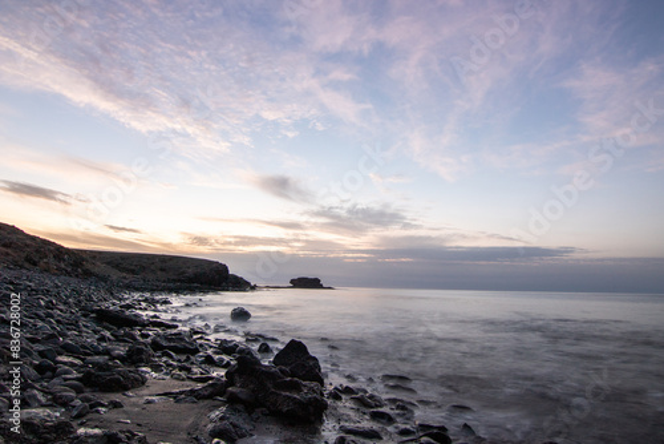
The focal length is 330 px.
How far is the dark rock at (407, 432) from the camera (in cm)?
575.0
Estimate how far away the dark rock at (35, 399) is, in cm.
434.8
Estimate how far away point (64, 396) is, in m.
4.602
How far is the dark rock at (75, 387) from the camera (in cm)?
518.0
